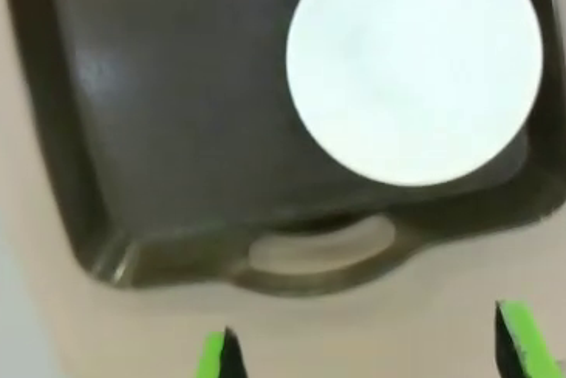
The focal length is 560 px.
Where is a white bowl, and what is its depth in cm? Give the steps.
Location: (415, 53)
Edges: (286, 57), (542, 57)
Apparent size = 542 - 286 = 256 px
Actual size ≈ 11.3 cm
Distance = focal length · actual size / apparent size = 560 · 11.3 / 256 = 24.7 cm
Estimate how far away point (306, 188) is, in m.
0.310
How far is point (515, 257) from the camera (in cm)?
31.8
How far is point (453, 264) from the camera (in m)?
0.319
